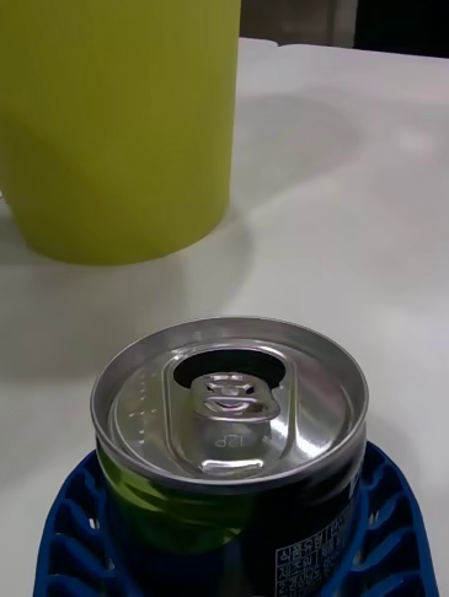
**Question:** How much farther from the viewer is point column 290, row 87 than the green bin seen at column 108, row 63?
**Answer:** roughly 32.8 centimetres

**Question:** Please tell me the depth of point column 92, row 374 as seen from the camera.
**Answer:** roughly 24.1 centimetres

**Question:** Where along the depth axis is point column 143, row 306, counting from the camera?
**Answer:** roughly 27.6 centimetres

